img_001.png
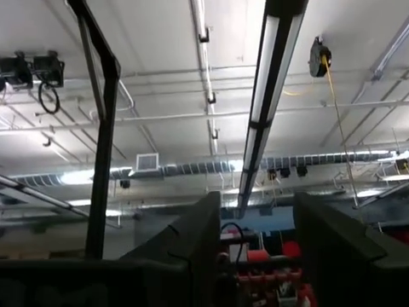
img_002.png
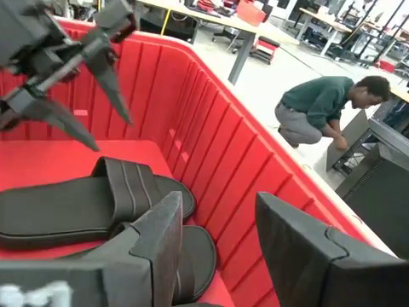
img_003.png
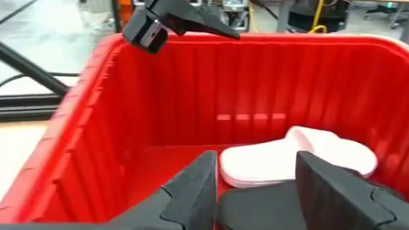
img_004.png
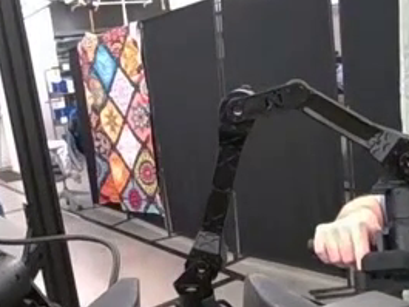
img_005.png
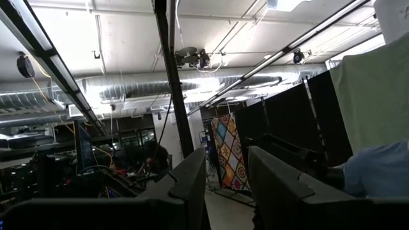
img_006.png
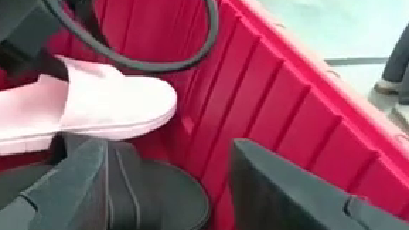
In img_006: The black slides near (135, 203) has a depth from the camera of 0.37 m.
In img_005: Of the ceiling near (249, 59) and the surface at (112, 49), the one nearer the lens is the surface at (112, 49).
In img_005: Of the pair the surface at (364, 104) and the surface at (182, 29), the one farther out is the surface at (182, 29).
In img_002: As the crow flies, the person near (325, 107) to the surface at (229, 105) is 1.91 m.
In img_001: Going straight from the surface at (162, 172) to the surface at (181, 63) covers 2.22 m.
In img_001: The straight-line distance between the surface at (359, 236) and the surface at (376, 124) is 4.25 m.
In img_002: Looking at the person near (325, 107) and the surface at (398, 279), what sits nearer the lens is the surface at (398, 279).
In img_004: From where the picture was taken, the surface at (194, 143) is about 3.48 m away.
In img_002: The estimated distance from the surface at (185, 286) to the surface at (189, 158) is 0.19 m.
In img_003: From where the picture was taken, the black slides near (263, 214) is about 0.37 m away.
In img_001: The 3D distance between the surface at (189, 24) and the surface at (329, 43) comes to 1.24 m.
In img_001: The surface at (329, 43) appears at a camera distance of 2.36 m.
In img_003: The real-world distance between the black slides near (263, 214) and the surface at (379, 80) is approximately 0.27 m.
